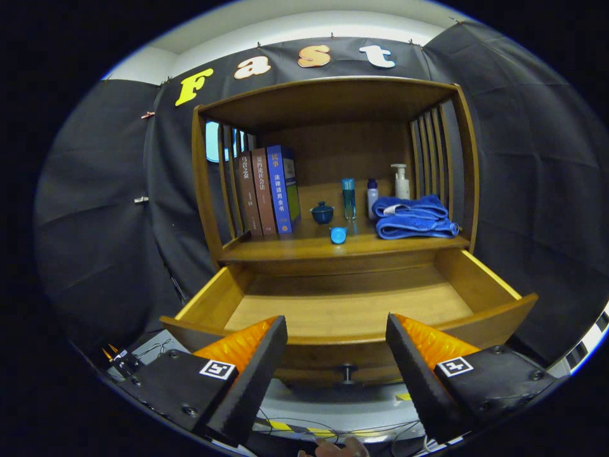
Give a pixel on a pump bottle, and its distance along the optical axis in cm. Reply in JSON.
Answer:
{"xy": [399, 183], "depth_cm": 54.4}

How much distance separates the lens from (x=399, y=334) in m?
0.10

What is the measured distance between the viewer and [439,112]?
401 mm

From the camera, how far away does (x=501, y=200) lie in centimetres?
64.4

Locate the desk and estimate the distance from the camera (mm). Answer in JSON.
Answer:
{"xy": [307, 249], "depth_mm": 417}

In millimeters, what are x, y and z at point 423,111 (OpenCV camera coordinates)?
(332, -411, 449)

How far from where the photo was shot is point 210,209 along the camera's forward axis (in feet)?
1.33

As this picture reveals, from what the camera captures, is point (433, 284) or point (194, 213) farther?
point (194, 213)

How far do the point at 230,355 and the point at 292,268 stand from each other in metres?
0.42

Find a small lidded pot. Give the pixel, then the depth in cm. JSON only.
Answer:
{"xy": [321, 212], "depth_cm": 57.6}

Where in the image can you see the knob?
(347, 371)

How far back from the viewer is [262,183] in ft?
1.77

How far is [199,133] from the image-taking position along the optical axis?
0.38 meters

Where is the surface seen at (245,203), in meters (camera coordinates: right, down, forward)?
(-0.165, -0.079, 0.556)

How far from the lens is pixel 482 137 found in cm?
65.9

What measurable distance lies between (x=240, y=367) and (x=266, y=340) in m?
0.03

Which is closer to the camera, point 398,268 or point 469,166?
point 469,166

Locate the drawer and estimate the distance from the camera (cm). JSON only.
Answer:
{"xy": [344, 304], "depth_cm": 37.6}

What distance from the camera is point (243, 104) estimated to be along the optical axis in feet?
1.25

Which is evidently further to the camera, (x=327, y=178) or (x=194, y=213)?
(x=194, y=213)

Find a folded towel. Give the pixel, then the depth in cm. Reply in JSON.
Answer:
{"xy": [413, 223], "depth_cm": 36.4}

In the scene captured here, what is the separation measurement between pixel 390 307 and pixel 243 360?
0.33 metres

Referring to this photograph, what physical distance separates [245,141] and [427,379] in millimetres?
717
